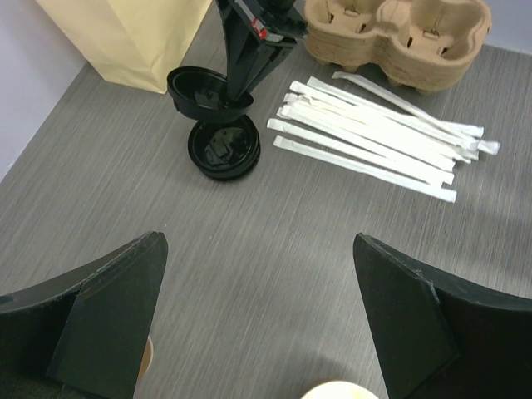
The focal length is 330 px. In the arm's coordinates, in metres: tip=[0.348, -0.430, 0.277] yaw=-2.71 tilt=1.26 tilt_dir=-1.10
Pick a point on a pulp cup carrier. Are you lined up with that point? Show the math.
Pulp cup carrier: at (399, 33)
Going straight down, the gripper lands at: (288, 296)
Error right in the picture ~ 0.149 m
Error up in the picture ~ 0.297 m
Picture right, in the arm's axes = (cos(yaw), sin(yaw)) = (cos(-2.71), sin(-2.71)) = (-0.908, -0.418)
Picture up, in the arm's axes = (-sin(yaw), cos(yaw)) = (0.418, -0.908)
Move = error right * picture right + error up * picture up = 0.149 * (-0.908, -0.418) + 0.297 * (0.418, -0.908) = (-0.011, -0.332) m
Target = tip + move = (0.348, -0.430) + (-0.011, -0.332) = (0.337, -0.762) m
Distance to move = sqrt((-0.011)**2 + (-0.332)**2) = 0.332 m
Lined up (within 0.02 m)? 0.332 >= 0.02, so no
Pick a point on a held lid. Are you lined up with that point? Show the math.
Held lid: at (200, 86)
Going straight down, the gripper lands at: (288, 296)
Error right in the picture ~ -0.085 m
Error up in the picture ~ 0.214 m
Picture right, in the arm's axes = (cos(yaw), sin(yaw)) = (cos(-2.71), sin(-2.71)) = (-0.908, -0.418)
Picture up, in the arm's axes = (-sin(yaw), cos(yaw)) = (0.418, -0.908)
Move = error right * picture right + error up * picture up = -0.085 * (-0.908, -0.418) + 0.214 * (0.418, -0.908) = (0.167, -0.159) m
Target = tip + move = (0.348, -0.430) + (0.167, -0.159) = (0.515, -0.589) m
Distance to move = sqrt(0.167**2 + (-0.159)**2) = 0.231 m
Lined up (within 0.02 m)? 0.231 >= 0.02, so no
